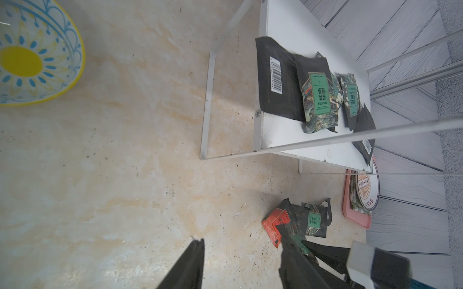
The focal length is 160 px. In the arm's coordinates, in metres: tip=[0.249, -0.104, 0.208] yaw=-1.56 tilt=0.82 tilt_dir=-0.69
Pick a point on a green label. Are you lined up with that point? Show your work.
Green label: at (319, 81)
Where the gripper would land, going straight down: (166, 201)
Offset right in the picture ~ 0.137 m
Offset up in the picture ~ 0.148 m
Picture right, in the arm's axes = (cos(yaw), sin(yaw)) = (cos(-1.56), sin(-1.56)) = (0.011, -1.000)
Picture up, in the arm's axes = (-sin(yaw), cos(yaw)) = (1.000, 0.011)
Move = offset right * picture right + offset up * picture up = 0.137 * (0.011, -1.000) + 0.148 * (1.000, 0.011) = (0.150, -0.135) m
New position = tip + move = (0.249, -0.104) + (0.150, -0.135) = (0.399, -0.239) m
Length of the move = sqrt(0.150**2 + (-0.135)**2) = 0.202 m
Lined up (within 0.02 m)? 0.202 >= 0.02, so no
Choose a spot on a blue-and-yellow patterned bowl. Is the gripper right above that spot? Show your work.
Blue-and-yellow patterned bowl: at (45, 64)
Where the gripper would land, going straight down: (166, 201)
Offset right in the picture ~ -0.139 m
Offset up in the picture ~ 0.158 m
Picture right, in the arm's axes = (cos(yaw), sin(yaw)) = (cos(-1.56), sin(-1.56)) = (0.011, -1.000)
Picture up, in the arm's axes = (-sin(yaw), cos(yaw)) = (1.000, 0.011)
Move = offset right * picture right + offset up * picture up = -0.139 * (0.011, -1.000) + 0.158 * (1.000, 0.011) = (0.156, 0.141) m
New position = tip + move = (0.249, -0.104) + (0.156, 0.141) = (0.405, 0.037) m
Length of the move = sqrt(0.156**2 + 0.141**2) = 0.210 m
Lined up (within 0.02 m)? 0.210 >= 0.02, so no
